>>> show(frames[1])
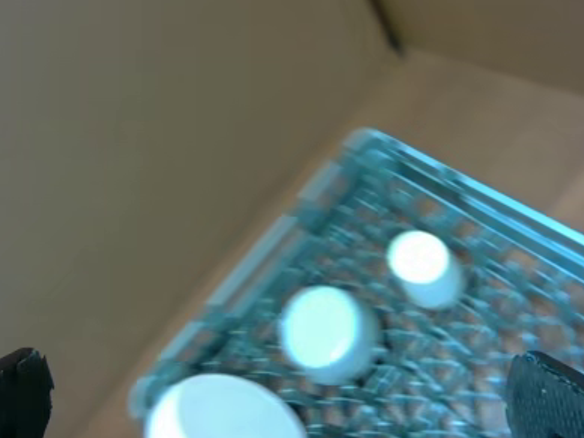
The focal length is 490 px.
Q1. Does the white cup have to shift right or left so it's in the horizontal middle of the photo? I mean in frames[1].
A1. left

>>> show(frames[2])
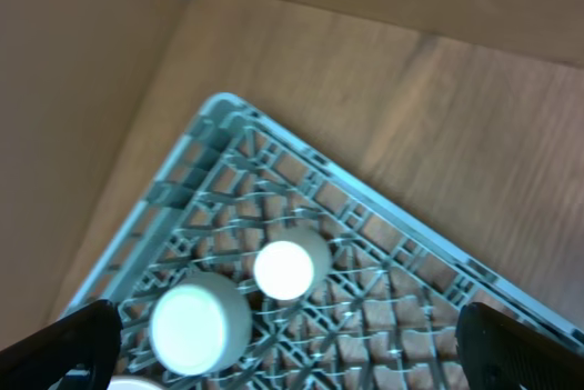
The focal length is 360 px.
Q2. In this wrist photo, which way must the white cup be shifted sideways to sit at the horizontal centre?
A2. right

